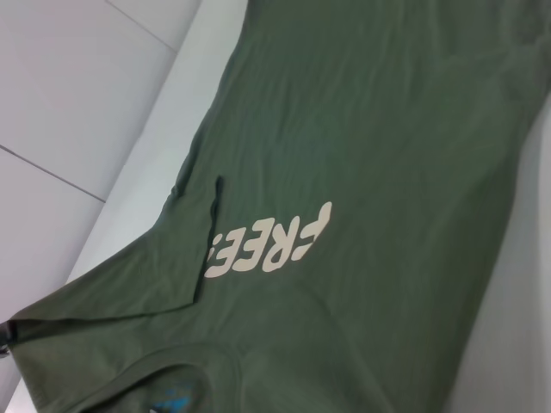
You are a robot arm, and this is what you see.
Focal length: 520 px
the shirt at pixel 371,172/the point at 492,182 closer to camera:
The point at 492,182
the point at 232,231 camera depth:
20.2 inches
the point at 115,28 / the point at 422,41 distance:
33.4 inches
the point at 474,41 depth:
14.2 inches
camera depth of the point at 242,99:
26.3 inches
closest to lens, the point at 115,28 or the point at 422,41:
The point at 422,41
